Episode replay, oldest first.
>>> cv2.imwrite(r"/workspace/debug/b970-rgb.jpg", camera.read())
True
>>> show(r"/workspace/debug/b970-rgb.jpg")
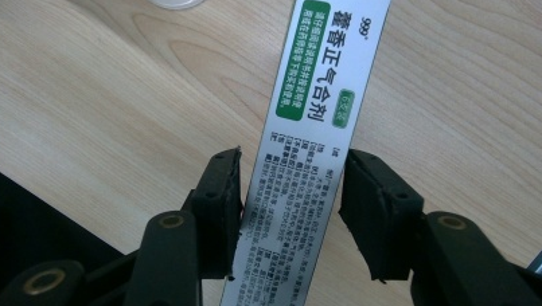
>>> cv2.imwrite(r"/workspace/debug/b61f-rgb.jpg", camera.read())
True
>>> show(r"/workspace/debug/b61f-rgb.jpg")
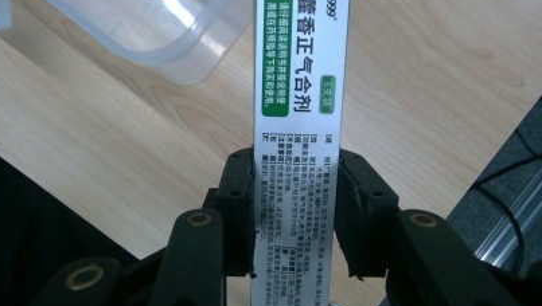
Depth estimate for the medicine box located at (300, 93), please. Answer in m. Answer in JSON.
{"result_m": 0.090}
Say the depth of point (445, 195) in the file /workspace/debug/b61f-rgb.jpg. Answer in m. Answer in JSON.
{"result_m": 0.280}
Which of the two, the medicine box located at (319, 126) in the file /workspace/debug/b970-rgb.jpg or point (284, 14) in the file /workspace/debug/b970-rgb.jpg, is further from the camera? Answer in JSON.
{"result": "point (284, 14) in the file /workspace/debug/b970-rgb.jpg"}
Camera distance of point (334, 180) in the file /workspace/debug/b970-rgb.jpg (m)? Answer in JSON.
{"result_m": 0.091}
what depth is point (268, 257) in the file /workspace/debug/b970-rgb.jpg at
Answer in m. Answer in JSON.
{"result_m": 0.092}
